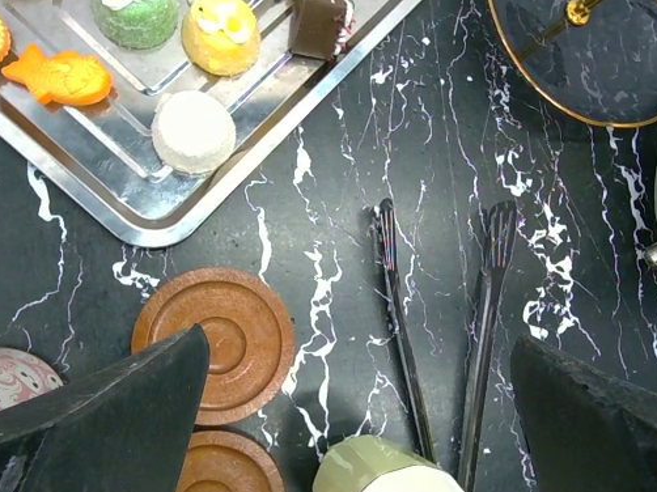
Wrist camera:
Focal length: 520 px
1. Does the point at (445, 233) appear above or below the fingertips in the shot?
above
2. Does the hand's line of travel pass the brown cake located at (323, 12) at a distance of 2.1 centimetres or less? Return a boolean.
false
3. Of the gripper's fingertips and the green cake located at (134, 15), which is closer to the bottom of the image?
the gripper's fingertips
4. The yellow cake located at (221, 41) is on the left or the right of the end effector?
left
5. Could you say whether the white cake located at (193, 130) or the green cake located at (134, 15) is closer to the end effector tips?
the white cake
